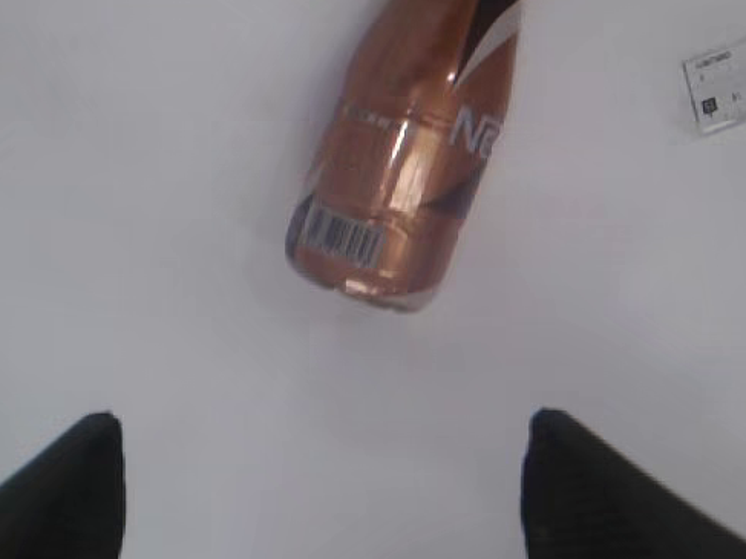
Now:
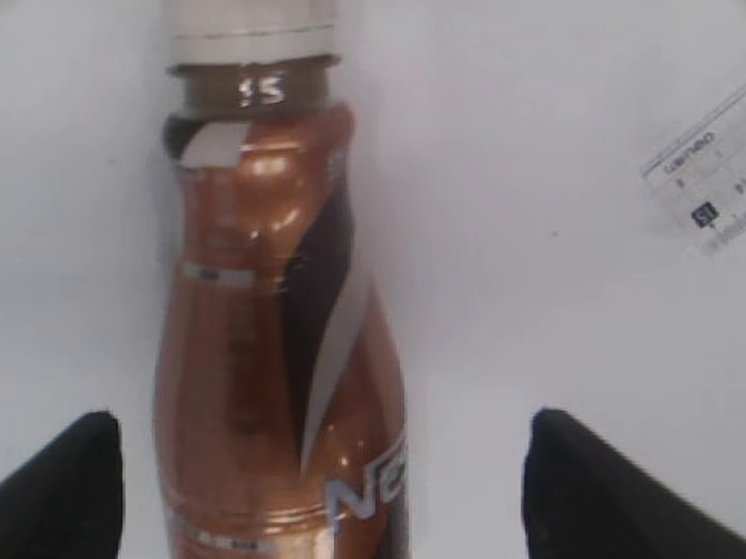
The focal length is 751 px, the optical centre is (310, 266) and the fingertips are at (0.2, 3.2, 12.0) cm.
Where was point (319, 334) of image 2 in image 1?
[493, 18]
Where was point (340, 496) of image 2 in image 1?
[465, 121]
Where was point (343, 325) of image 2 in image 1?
[505, 25]
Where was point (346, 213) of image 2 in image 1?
out of view
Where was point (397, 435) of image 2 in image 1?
[501, 118]
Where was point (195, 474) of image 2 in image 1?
[386, 74]
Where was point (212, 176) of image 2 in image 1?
out of view
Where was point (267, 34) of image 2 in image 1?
out of view
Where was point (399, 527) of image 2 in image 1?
[474, 188]
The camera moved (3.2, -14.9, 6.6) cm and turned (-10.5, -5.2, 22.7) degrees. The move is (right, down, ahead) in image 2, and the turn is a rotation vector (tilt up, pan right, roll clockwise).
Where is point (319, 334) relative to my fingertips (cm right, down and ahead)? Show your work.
Same point in image 1: (493, 18)
Lens distortion: small
Without the rotation = (493, 18) rotated by (10.5, 5.2, -22.7) degrees = (433, -224)
Parallax in y = -224 - 334 = -558 px
Pixels from centre = -224 - 266 = -490 px
Depth = (focal length * move down - pixels from centre * move ahead) / parallax = (751 * (-14.9) - (-490) * 6.6) / (-558) = (-11189.9 - (-3234)) / (-558) = -7955.9 / (-558) = 14.3 cm
Right of the camera = (x - centre x) * depth / focal length = (319 - 310) * 14.3 / 751 = 0.2 cm
Down from the camera = (y - centre y) * depth / focal length = (334 - 266) * 14.3 / 751 = 1.3 cm
Offset = (right, down, depth) - fingertips = (0.2, 1.3, 14.3) - (0.2, 3.2, 12.0) = (0.0, -1.9, 2.3) cm
If I closed now, would that point be between the fingertips? no
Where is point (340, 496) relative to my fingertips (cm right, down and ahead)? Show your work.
Same point in image 1: (465, 121)
Lens distortion: small
Without the rotation = (465, 121) rotated by (10.5, 5.2, -22.7) degrees = (445, -98)
Parallax in y = -98 - 496 = -594 px
Pixels from centre = -98 - 266 = -364 px
Depth = (focal length * move down - pixels from centre * move ahead) / parallax = (751 * (-14.9) - (-364) * 6.6) / (-594) = (-11189.9 - (-2402.4)) / (-594) = -8787.5 / (-594) = 14.8 cm
Right of the camera = (x - centre x) * depth / focal length = (340 - 310) * 14.8 / 751 = 0.6 cm
Down from the camera = (y - centre y) * depth / focal length = (496 - 266) * 14.8 / 751 = 4.5 cm
Offset = (right, down, depth) - fingertips = (0.6, 4.5, 14.8) - (0.2, 3.2, 12.0) = (0.4, 1.3, 2.8) cm
If I closed now, would that point be between the fingertips? no
